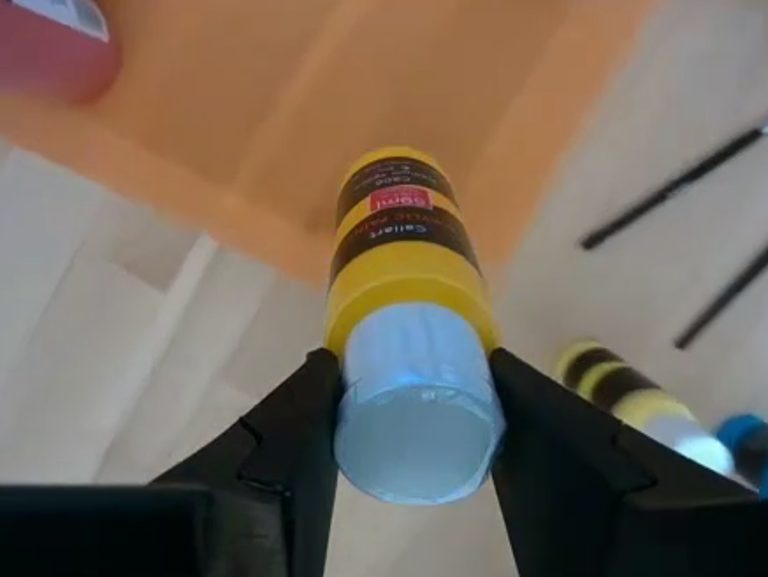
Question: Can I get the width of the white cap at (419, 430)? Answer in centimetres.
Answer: Approximately 2.4 cm

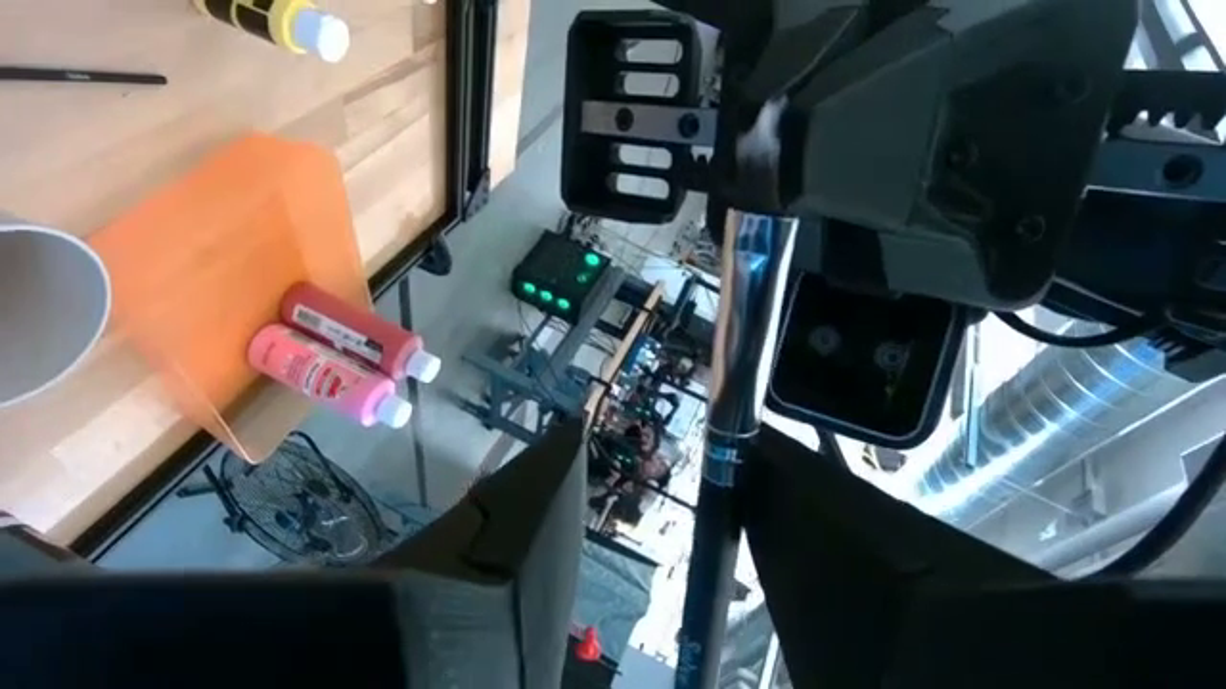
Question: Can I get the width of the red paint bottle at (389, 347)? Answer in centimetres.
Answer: Approximately 4.7 cm

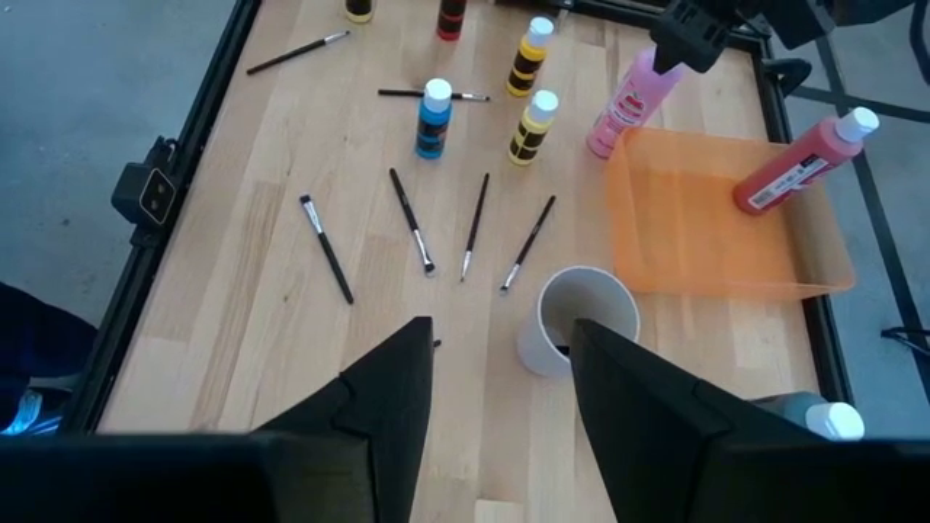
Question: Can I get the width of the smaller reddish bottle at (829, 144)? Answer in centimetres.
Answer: Approximately 4.7 cm

